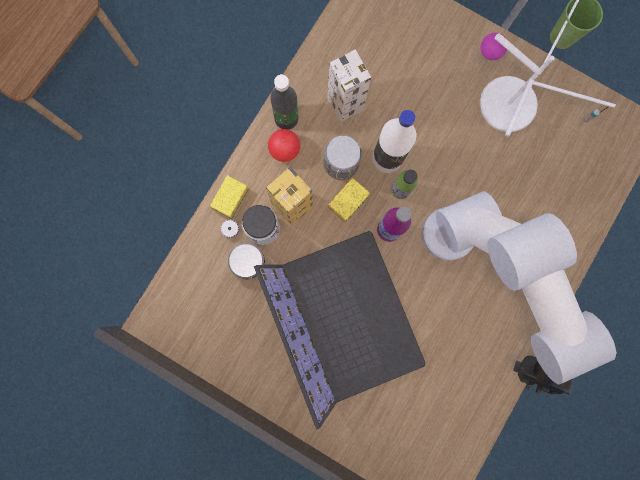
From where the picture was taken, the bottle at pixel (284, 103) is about 1.26 m away.
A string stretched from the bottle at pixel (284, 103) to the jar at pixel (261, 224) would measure 0.27 m.
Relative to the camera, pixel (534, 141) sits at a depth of 1.43 m.
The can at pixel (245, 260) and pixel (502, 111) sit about 0.73 m from each other.
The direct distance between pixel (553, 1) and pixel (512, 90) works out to 1.25 m.
